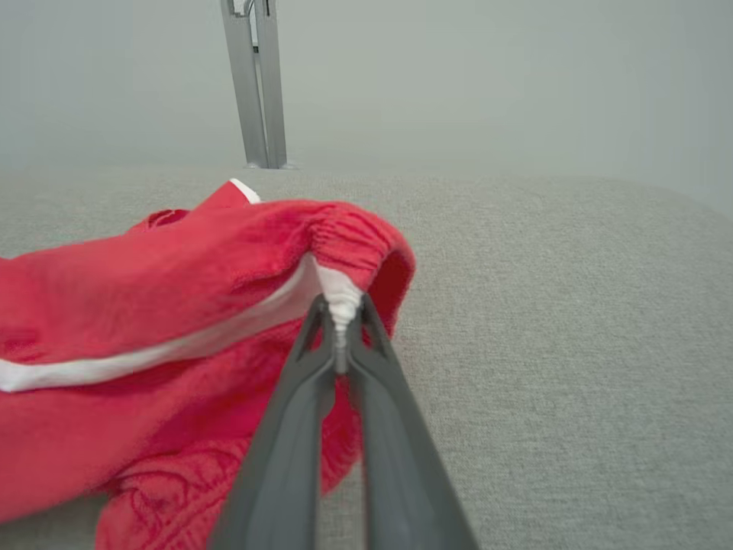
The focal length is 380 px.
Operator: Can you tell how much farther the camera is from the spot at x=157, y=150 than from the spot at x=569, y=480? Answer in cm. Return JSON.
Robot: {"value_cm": 48.2}
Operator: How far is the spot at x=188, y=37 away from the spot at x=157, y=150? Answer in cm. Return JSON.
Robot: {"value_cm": 20.4}
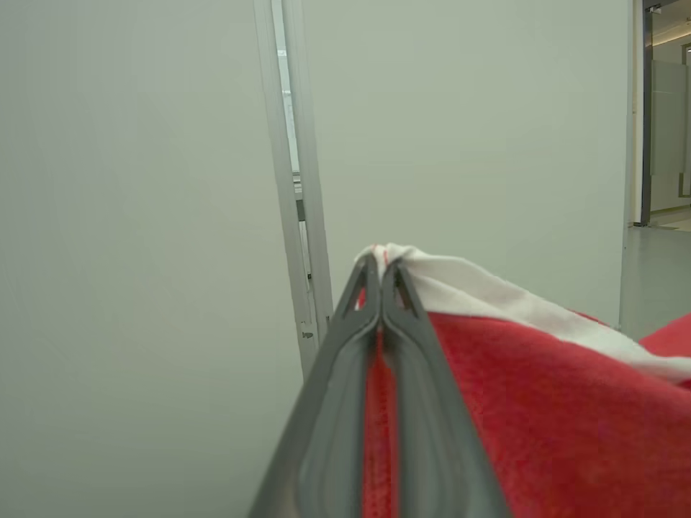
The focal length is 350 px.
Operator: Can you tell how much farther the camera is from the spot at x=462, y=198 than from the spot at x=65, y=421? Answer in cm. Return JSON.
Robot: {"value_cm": 20.2}
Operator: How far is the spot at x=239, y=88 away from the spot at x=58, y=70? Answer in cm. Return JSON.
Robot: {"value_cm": 26.1}
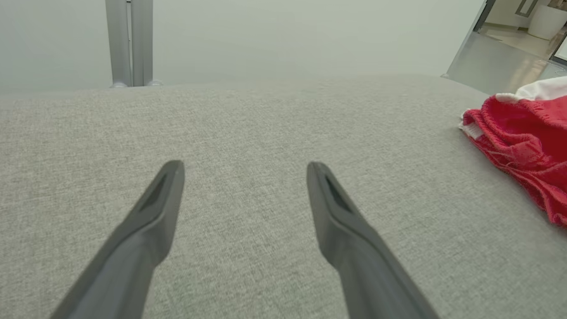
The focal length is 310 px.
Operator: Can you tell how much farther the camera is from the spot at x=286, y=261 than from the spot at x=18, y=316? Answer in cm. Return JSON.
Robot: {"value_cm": 5.4}
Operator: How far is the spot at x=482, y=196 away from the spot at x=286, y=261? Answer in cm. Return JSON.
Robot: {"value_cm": 17.5}
